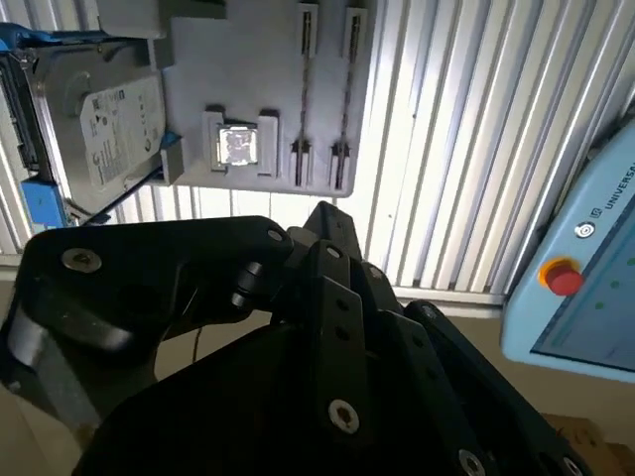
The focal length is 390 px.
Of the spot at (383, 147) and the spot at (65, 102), the spot at (65, 102) is higher.
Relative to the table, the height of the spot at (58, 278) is 30.1 centimeters.
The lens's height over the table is 35.4 centimeters.
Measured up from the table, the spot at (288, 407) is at 30.9 centimeters.
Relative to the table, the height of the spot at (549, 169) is 0.0 centimeters.
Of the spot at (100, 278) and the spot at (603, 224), the spot at (603, 224) is lower.
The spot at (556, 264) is 3.6 centimeters above the table.
